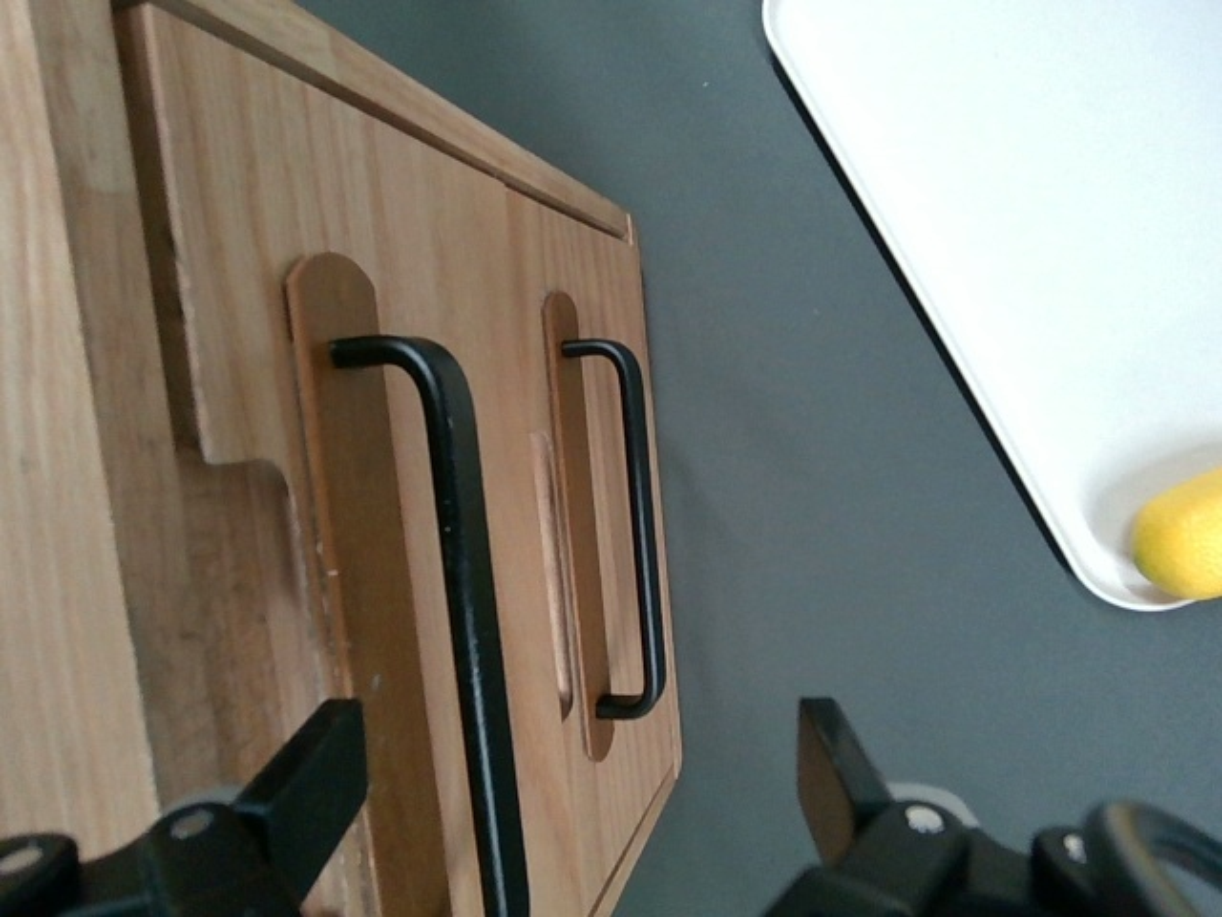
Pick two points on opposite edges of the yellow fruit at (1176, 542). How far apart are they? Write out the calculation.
Real size ≈ 5.0 cm
Opposite edges: (1176, 486), (1176, 597)
Size in the image = 597 - 486 = 111 px
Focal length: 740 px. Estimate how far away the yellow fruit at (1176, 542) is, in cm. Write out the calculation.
Distance = focal length × real size / size in the image = 740 × 5.0 / 111 = 33.3 cm
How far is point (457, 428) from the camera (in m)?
0.172
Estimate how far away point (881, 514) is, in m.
0.406
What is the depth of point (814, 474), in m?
0.416
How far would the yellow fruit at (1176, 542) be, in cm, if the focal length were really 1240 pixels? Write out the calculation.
Distance = focal length × real size / size in the image = 1240 × 5.0 / 111 = 55.9 cm
